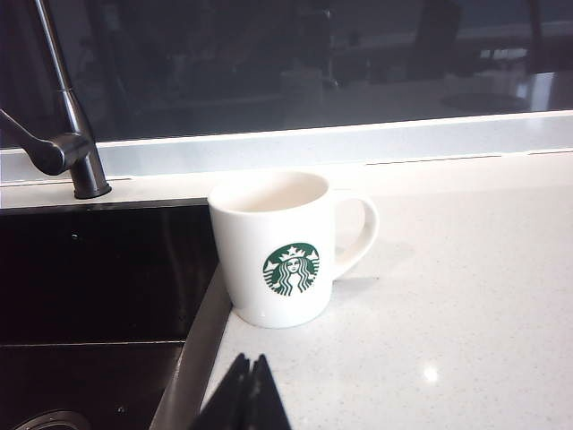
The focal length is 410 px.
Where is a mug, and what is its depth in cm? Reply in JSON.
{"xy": [271, 219], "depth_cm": 24.2}
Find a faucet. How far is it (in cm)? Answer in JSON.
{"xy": [70, 151], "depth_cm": 50.0}
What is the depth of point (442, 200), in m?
0.455
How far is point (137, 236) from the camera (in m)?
0.499
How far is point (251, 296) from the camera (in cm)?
27.1
